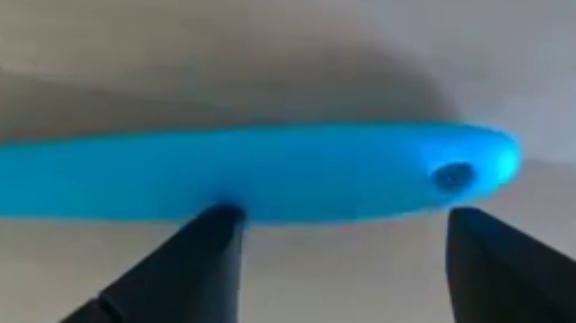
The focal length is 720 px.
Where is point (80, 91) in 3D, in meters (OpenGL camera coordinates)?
(-0.029, 0.010, -0.100)

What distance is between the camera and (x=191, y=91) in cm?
10.0

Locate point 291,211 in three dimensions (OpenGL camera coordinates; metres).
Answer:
(0.000, -0.007, -0.106)

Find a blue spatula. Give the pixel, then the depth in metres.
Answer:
(21, 175), 0.104 metres

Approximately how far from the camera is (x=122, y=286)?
0.08 meters

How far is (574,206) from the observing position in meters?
0.11

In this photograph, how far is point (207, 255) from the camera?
8.6cm

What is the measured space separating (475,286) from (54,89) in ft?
0.21

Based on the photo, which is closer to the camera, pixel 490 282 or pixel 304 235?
pixel 490 282

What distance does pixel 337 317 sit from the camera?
0.12 metres

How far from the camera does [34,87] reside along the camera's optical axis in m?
0.10

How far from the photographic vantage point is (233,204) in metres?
0.11

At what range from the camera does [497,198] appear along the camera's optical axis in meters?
0.11

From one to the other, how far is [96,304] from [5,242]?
1.77 inches

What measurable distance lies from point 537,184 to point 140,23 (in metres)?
0.06

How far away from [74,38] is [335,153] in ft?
0.13
